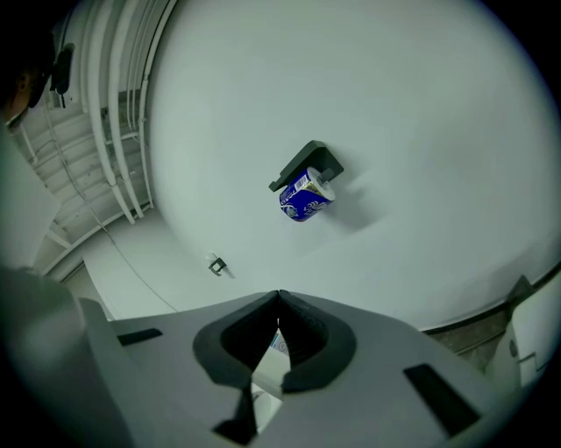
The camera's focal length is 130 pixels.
For the spot at pixel <338, 213> and the spot at pixel <170, 179>, which is farther from the camera?
The spot at pixel <170, 179>

For the spot at pixel <202, 167> and the spot at pixel <311, 193>, which is farther from the camera?
The spot at pixel <202, 167>

For the spot at pixel <374, 143> and the spot at pixel <387, 222>, which is farther from the camera?
The spot at pixel <387, 222>

how far between the spot at pixel <311, 193> and the spot at pixel <202, 167>
No need to be exact.
641mm

How far away from the viewer does the spot at pixel <185, 290> sit? No need to be exact.
1641mm

